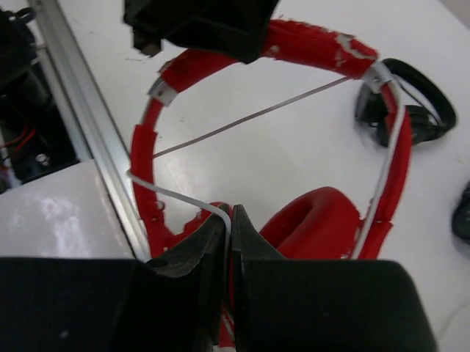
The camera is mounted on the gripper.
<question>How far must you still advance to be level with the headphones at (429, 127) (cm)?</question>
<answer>For the fingertips to be even with the headphones at (429, 127), the arm must advance 21.5 cm.</answer>
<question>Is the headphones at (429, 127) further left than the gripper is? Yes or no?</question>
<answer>No.</answer>
